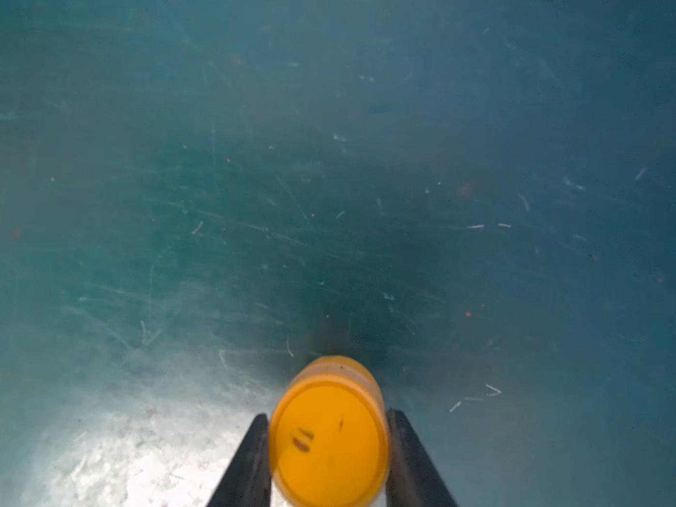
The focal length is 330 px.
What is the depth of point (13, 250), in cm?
11.9
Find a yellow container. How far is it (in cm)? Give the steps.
Position in the image: (329, 441)
Edges: (269, 438), (388, 438)
Size in pixels = 388 - 269 = 119 px
True size ≈ 2.9 cm
Distance = focal length * true size / size in pixels = 330 * 2.9 / 119 = 8.0 cm
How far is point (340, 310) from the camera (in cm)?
12.2
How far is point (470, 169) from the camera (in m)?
0.12
